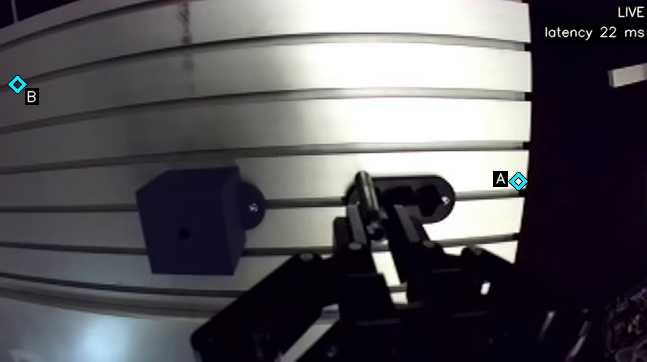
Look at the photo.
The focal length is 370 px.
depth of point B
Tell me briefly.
Close to 318mm.
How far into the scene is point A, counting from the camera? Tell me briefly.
About 336mm from the camera.
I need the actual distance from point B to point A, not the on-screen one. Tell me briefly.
It comes to 564mm.
